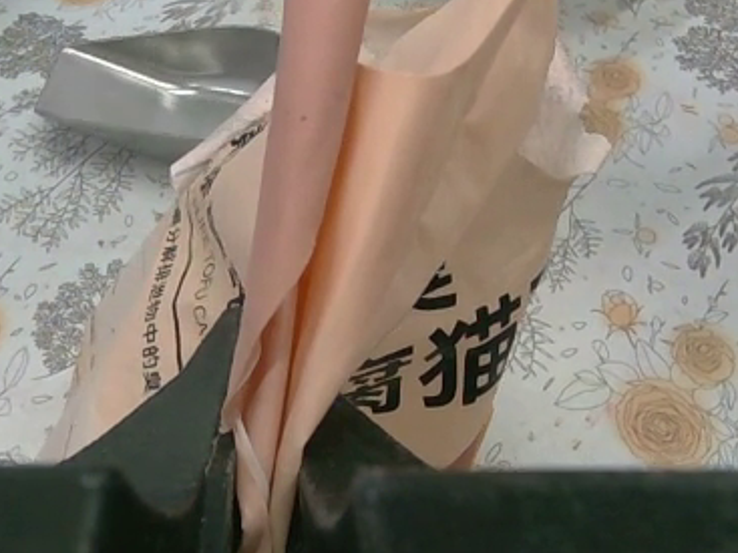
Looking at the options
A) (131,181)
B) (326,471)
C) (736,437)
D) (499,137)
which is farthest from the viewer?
(131,181)

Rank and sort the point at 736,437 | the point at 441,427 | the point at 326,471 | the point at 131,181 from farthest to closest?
the point at 131,181 → the point at 736,437 → the point at 441,427 → the point at 326,471

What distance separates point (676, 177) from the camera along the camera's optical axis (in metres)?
0.43

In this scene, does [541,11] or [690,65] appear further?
[690,65]

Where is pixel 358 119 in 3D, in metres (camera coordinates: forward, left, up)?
(0.086, 0.001, 0.017)

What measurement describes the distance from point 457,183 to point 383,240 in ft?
0.08

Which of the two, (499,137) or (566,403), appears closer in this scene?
(499,137)

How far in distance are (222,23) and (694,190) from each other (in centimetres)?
28.0

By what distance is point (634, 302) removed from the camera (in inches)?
15.16

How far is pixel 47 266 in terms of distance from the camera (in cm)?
36.9

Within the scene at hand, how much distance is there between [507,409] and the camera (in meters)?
0.35

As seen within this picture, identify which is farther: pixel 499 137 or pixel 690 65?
pixel 690 65

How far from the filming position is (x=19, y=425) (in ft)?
1.07

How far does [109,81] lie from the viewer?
404 mm

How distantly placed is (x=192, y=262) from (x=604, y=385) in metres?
0.24

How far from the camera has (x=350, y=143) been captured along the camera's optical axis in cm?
8.7

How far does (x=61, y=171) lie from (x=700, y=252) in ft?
1.07

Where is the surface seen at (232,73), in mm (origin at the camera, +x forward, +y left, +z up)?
(419, 74, 110)

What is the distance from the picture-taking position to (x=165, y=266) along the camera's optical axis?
169mm

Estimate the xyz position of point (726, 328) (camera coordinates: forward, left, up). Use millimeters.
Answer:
(381, -161, -23)

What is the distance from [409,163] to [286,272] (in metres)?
0.02

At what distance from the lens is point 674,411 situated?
0.36 meters

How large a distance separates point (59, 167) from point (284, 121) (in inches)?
14.03
